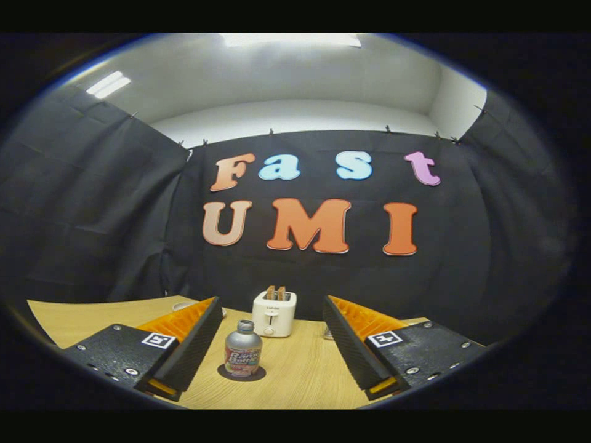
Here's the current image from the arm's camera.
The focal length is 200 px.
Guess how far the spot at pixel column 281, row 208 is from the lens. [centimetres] 110.4
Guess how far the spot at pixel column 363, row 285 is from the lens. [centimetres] 89.5
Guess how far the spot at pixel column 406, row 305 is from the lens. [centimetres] 81.1
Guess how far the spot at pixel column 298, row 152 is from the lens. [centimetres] 118.7
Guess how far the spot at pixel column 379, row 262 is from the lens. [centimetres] 90.9
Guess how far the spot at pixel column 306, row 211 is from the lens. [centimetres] 106.6
